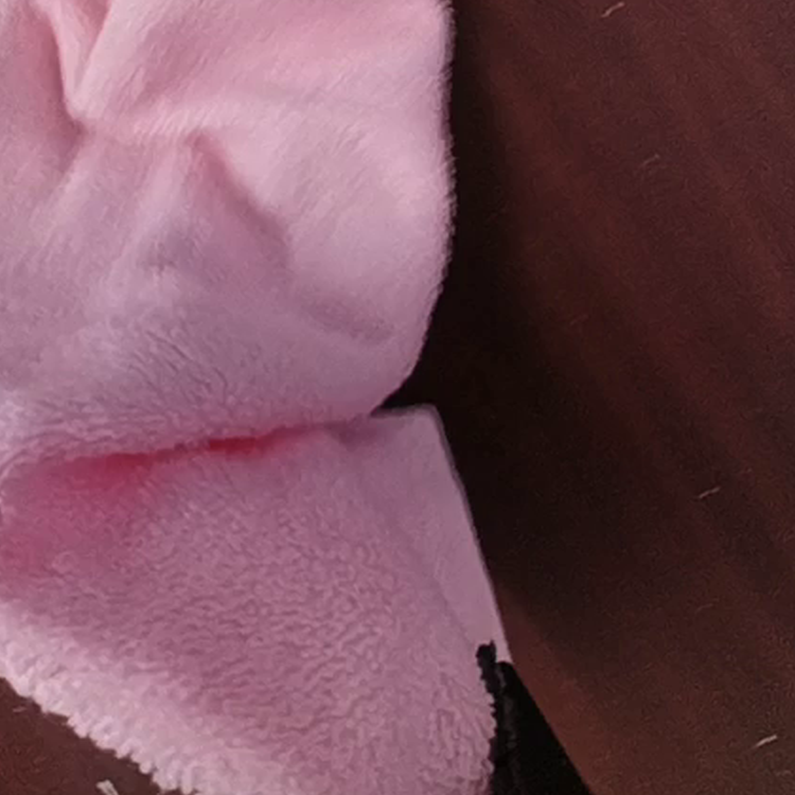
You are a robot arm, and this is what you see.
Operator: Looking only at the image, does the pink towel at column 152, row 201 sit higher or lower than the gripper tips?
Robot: higher
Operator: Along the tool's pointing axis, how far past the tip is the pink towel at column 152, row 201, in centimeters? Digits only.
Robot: 7.4
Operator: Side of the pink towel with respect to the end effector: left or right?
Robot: left
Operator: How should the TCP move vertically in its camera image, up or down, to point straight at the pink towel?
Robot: up
